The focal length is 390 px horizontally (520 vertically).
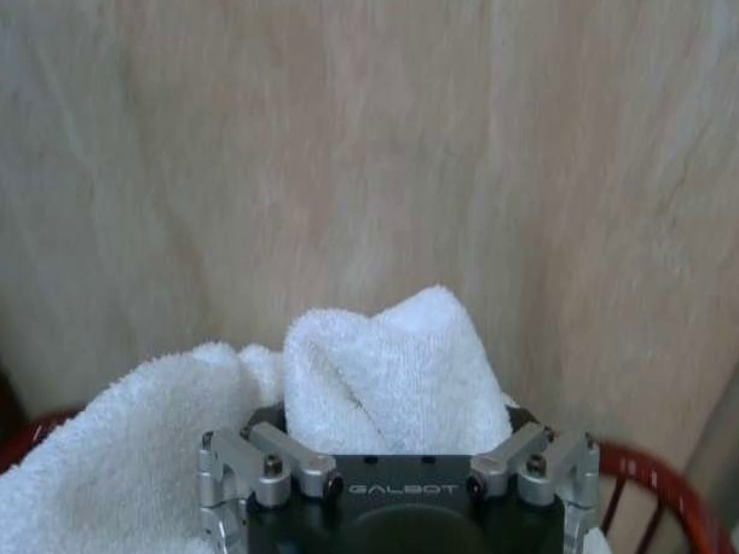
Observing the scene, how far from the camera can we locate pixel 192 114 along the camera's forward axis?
0.634 ft

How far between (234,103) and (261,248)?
0.200ft

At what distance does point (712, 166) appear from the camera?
7.71 inches

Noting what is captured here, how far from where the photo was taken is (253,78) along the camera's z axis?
185 mm

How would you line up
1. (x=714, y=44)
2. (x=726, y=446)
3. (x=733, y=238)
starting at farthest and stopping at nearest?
(x=726, y=446) > (x=733, y=238) > (x=714, y=44)

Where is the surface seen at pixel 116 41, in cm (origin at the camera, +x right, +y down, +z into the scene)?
(-11.8, -8.2, 18.1)

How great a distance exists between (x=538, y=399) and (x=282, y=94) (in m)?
0.218

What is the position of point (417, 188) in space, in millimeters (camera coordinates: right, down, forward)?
(25, -35, 205)

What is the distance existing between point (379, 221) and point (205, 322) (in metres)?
0.122

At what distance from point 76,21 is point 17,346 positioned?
0.185 m

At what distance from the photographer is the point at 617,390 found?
10.23 inches

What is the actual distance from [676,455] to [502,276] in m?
0.183

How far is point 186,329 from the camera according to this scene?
0.249 meters

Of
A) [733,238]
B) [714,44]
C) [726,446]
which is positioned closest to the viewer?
[714,44]

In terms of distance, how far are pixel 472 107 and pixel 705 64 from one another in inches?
4.13

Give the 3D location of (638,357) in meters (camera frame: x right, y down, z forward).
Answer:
(0.173, 0.039, 0.248)

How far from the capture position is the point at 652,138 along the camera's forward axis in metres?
0.191

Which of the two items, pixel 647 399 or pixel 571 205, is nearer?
pixel 571 205

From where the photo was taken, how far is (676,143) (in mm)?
191

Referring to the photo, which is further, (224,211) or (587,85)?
(224,211)

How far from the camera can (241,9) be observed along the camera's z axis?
0.173 metres

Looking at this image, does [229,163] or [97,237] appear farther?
[97,237]

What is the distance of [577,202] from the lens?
20.5 centimetres
